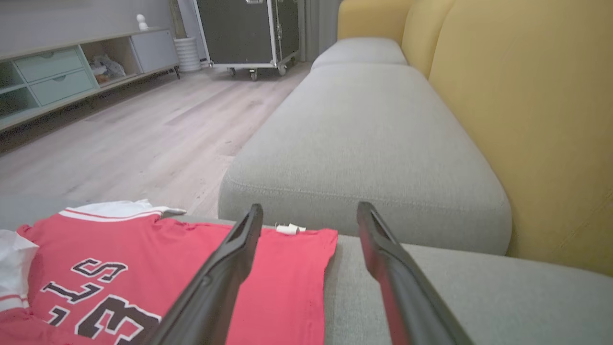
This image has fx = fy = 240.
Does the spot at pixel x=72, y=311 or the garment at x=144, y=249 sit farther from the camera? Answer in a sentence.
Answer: The garment at x=144, y=249 sits farther back.
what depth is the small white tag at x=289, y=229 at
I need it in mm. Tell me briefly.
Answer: Approximately 295 mm.
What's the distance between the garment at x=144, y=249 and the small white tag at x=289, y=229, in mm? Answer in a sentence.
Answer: That's roughly 172 mm.
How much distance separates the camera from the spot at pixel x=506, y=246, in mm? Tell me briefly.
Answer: About 400 mm.
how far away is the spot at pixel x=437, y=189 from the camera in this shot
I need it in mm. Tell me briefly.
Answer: Roughly 399 mm.
